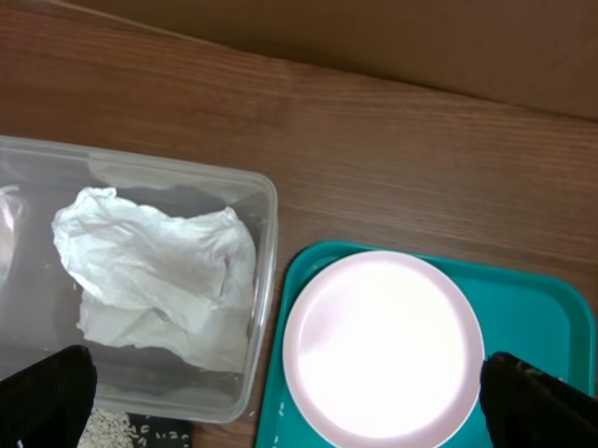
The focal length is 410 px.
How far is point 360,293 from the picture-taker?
40.2 cm

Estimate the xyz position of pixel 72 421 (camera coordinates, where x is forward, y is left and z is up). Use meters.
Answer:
(0.085, 0.049, -0.043)

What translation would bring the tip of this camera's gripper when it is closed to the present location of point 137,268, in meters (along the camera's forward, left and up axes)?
(0.246, 0.135, -0.004)

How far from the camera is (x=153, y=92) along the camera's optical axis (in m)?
0.439

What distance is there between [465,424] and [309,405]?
0.493 ft

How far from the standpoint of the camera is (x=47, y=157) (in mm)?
328

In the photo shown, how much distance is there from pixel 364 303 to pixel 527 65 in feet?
0.897

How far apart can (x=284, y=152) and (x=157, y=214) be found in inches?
5.74

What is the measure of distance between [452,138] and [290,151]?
0.583 feet

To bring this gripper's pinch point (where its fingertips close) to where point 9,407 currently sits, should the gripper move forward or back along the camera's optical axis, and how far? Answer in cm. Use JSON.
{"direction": "back", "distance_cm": 2.9}

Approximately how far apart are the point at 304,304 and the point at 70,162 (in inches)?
9.52

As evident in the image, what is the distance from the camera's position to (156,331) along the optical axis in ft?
1.224

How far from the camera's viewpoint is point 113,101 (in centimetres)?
43.5

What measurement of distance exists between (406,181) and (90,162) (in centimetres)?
30.5

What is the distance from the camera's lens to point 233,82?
0.445m

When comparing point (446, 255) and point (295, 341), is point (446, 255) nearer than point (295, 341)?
No

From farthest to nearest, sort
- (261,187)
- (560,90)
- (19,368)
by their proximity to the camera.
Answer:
(560,90), (19,368), (261,187)

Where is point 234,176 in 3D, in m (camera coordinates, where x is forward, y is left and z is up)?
(0.316, 0.050, 0.037)

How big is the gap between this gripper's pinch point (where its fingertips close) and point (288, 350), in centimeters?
29.5

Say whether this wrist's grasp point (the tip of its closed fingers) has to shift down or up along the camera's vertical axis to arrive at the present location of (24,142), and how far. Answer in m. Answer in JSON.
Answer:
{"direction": "up", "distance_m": 0.100}

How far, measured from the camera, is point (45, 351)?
1.241 ft

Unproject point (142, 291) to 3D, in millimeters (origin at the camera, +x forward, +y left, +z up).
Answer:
(338, 132, -57)

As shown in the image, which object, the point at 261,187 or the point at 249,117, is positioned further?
the point at 249,117

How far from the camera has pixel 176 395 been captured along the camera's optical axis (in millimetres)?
363

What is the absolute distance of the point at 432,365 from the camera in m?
0.393

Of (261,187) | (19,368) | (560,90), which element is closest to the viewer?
(261,187)
